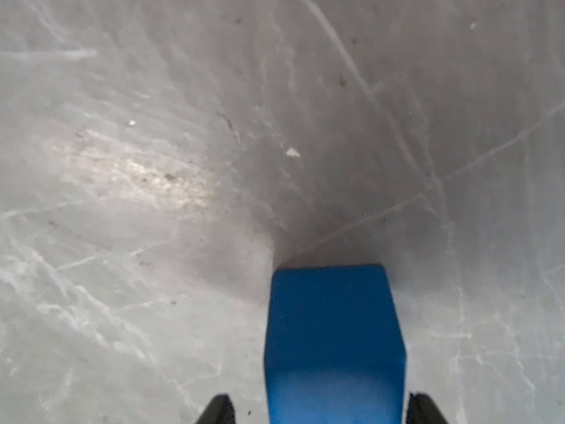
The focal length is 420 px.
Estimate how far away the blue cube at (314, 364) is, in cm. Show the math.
Physical size: about 2.9 cm
Edges: (264, 367), (404, 360)
Size in pixels = sqrt((404 - 264)^2 + (367 - 360)^2) = 140 px
Distance from the camera = focal length * physical size / size in pixels = 420 * 2.9 / 140 = 8.7 cm
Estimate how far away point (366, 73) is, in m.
0.092
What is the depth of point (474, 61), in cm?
9.2
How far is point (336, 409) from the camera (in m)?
0.088
